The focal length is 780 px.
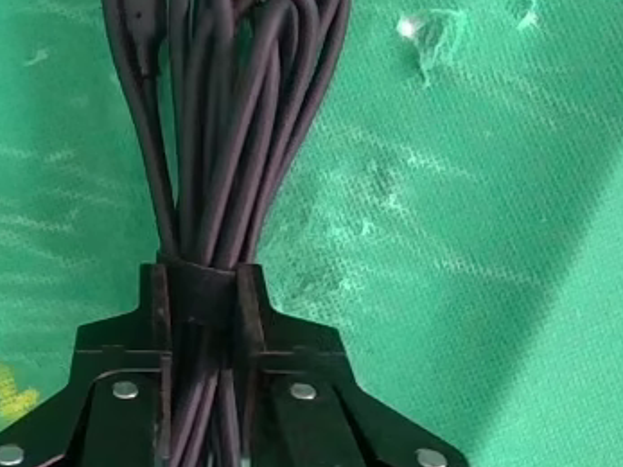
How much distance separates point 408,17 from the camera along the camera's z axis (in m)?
0.30

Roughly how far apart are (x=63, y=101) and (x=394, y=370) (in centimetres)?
17.1

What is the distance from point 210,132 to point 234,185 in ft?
0.06

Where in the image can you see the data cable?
(230, 69)

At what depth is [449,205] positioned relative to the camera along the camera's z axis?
0.32m

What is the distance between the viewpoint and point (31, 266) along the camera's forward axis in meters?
0.30

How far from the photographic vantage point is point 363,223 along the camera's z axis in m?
0.31

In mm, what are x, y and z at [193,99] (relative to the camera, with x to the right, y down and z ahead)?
(-39, -43, 253)

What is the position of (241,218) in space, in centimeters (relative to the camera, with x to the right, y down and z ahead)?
(-2.4, -0.5, 25.8)

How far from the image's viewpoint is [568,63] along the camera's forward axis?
31.7 centimetres

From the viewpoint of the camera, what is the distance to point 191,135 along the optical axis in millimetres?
256

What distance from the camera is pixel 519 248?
12.90 inches

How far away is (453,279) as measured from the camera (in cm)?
32.5

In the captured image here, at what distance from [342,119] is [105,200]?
96 millimetres
